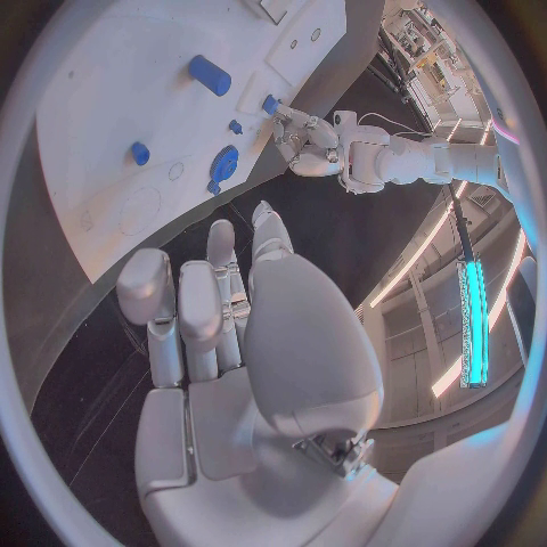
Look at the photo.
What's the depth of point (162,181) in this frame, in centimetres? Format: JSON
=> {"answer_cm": 15.3}
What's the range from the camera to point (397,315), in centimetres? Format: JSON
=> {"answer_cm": 208.7}
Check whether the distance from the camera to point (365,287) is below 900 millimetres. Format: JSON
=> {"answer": false}
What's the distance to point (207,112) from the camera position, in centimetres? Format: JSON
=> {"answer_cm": 13.3}
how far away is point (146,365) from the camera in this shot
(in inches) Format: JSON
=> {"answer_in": 19.2}
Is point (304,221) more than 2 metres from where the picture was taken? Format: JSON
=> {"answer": false}
